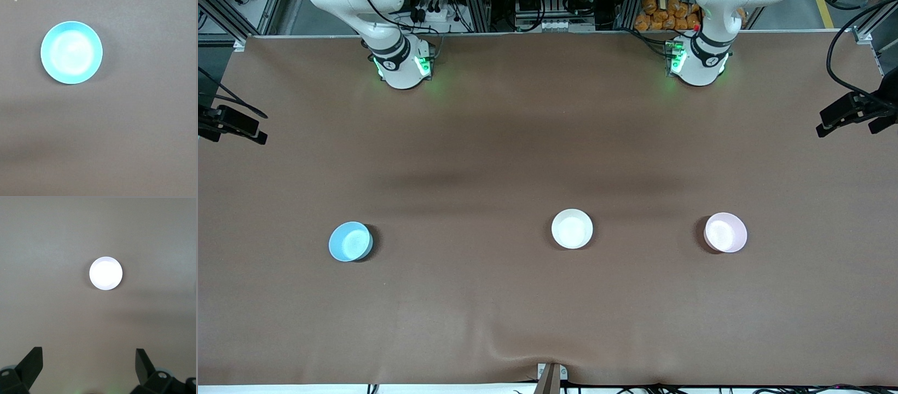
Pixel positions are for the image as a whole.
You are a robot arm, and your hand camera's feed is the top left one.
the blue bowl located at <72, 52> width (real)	12.6 cm
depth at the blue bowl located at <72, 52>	58.6 cm
